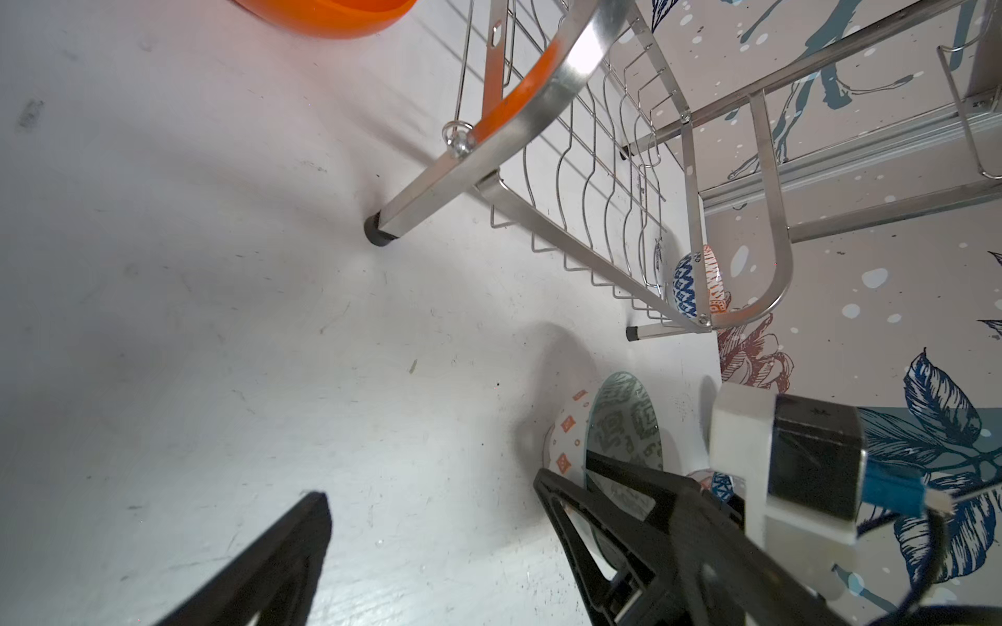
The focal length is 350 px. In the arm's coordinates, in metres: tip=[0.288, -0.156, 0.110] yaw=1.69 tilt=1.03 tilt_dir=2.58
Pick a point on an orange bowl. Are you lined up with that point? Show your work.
Orange bowl: at (321, 24)
Going straight down, the gripper lands at: (336, 467)
Offset right in the image: about -0.044 m
Offset up in the image: about 0.159 m
Image right, in the arm's axes = (cos(yaw), sin(yaw)) = (cos(1.69), sin(1.69)) = (-0.119, 0.993)
Image up, in the arm's axes = (-sin(yaw), cos(yaw)) = (-0.993, -0.119)
Move = offset right * image right + offset up * image up = -0.044 * (-0.119, 0.993) + 0.159 * (-0.993, -0.119) = (-0.153, -0.063) m
Goal = tip + move = (0.288, -0.156) + (-0.153, -0.063) = (0.135, -0.219) m
Distance to move = sqrt((-0.153)^2 + (-0.063)^2) = 0.165 m
Lined up (within 0.02 m)? 0.165 >= 0.02, so no
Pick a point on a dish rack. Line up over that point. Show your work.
Dish rack: at (603, 223)
Going straight down, the gripper lands at: (336, 467)
Offset right in the image: about 0.267 m
Offset up in the image: about 0.210 m
Image right, in the arm's axes = (cos(yaw), sin(yaw)) = (cos(1.69), sin(1.69)) = (-0.119, 0.993)
Image up, in the arm's axes = (-sin(yaw), cos(yaw)) = (-0.993, -0.119)
Move = offset right * image right + offset up * image up = 0.267 * (-0.119, 0.993) + 0.210 * (-0.993, -0.119) = (-0.240, 0.240) m
Goal = tip + move = (0.288, -0.156) + (-0.240, 0.240) = (0.048, 0.084) m
Distance to move = sqrt((-0.240)^2 + 0.240^2) = 0.339 m
Lined up before the move (within 0.02 m)? 0.339 >= 0.02, so no
